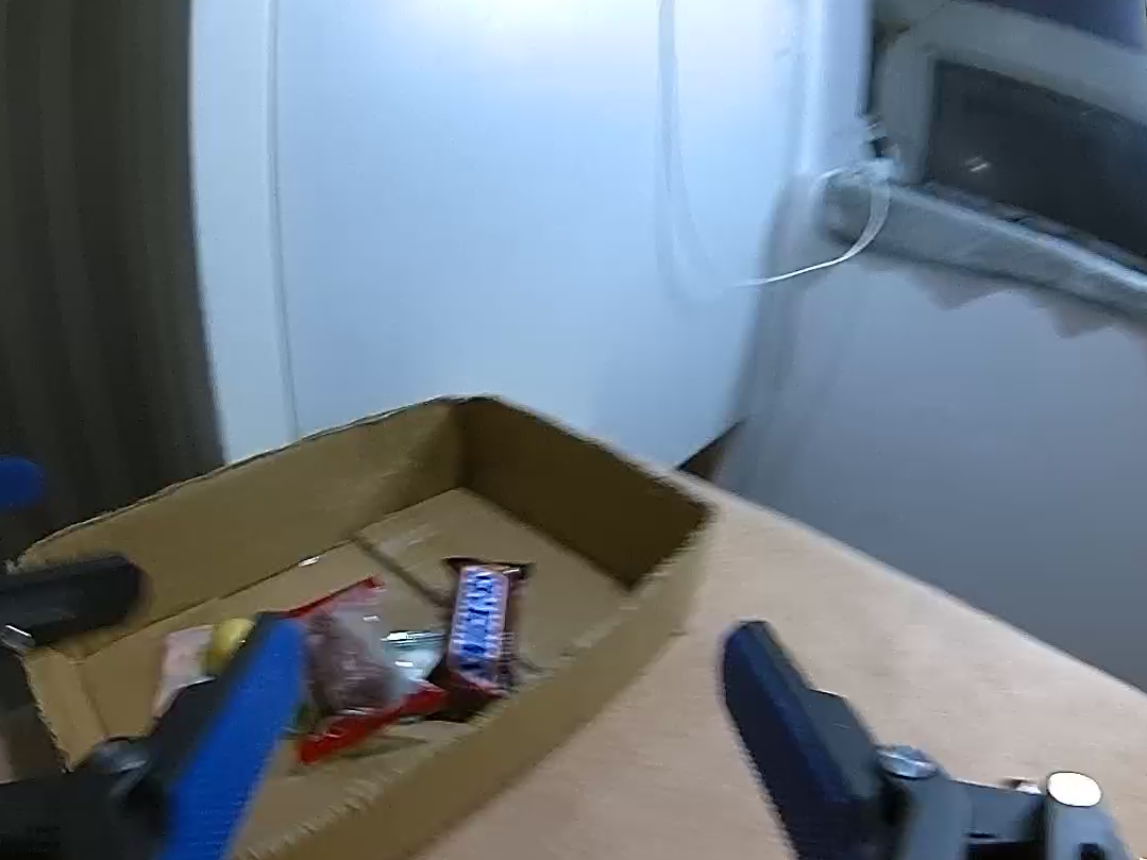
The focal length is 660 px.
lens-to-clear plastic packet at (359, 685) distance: 21.7 cm.
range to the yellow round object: 23.6 cm.
